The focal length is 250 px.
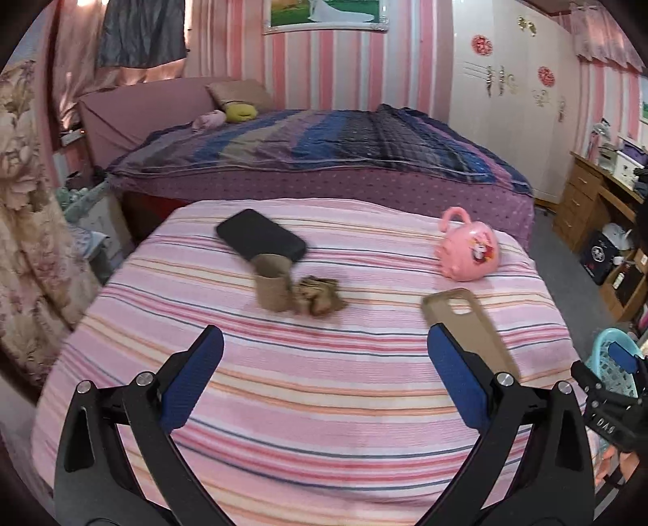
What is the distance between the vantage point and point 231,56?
2.033 meters

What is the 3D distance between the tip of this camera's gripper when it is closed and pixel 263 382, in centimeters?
12.3

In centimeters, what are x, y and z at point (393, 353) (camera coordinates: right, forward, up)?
(6.9, 23.0, -9.6)

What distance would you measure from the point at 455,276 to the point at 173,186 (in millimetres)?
1091

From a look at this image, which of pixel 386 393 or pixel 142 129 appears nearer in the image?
pixel 386 393

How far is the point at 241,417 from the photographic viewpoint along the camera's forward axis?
0.575 ft

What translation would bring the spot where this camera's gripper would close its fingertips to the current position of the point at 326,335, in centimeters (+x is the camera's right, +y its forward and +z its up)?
(0.3, 11.9, -4.6)

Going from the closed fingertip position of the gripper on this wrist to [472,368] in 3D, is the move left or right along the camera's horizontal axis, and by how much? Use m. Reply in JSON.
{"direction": "right", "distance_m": 0.052}

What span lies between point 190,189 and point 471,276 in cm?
103.0

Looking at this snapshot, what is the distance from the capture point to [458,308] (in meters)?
0.269

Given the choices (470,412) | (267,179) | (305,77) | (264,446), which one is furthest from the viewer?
(305,77)

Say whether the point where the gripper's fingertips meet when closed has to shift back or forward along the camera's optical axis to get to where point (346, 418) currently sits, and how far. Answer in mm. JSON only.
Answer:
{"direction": "forward", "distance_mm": 47}

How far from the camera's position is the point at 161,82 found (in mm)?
1253

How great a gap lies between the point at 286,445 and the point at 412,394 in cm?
11.8

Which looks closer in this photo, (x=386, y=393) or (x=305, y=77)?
(x=386, y=393)

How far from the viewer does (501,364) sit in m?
0.199

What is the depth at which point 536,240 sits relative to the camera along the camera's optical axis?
1.327m

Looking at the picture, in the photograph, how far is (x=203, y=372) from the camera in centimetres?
8.6

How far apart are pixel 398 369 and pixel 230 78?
3.090 meters

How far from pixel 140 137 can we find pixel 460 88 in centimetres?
242.8

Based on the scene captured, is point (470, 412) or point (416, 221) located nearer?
point (470, 412)

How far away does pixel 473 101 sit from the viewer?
4.992 ft

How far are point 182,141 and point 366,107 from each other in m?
1.939

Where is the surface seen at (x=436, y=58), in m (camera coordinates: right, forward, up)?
(1.157, 1.764, 2.056)

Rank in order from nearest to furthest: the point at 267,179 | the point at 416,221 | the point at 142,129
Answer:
1. the point at 416,221
2. the point at 267,179
3. the point at 142,129

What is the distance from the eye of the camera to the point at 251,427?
6.65 inches

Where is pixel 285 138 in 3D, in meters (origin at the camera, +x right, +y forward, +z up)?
(-0.157, 0.942, 0.490)
